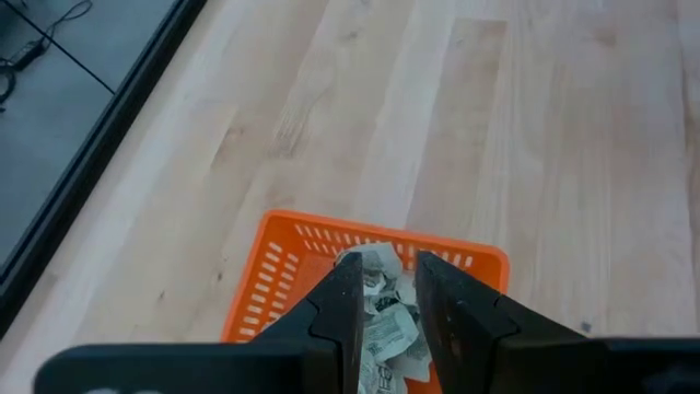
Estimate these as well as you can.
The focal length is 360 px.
[request] the paper at pixel column 389, row 335 broader than 2cm
[reply] yes
[request] If I'm looking through this camera, how far away is the paper at pixel column 389, row 335?
[reply] 21.8cm
